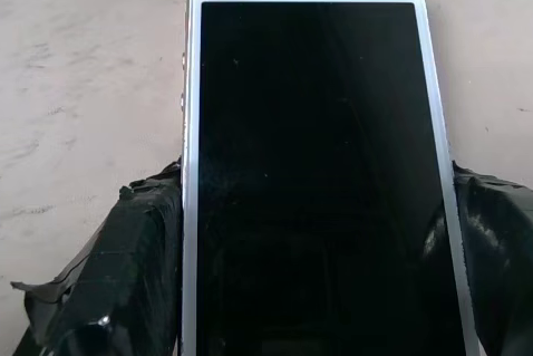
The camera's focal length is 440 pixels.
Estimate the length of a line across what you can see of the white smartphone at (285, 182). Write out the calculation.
True size ≈ 5.5 cm
Opposite edges: (183, 182), (452, 182)
Apparent size = 452 − 183 = 269 px
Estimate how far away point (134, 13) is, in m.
0.12
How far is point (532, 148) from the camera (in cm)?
11.0
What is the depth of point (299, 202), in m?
0.09
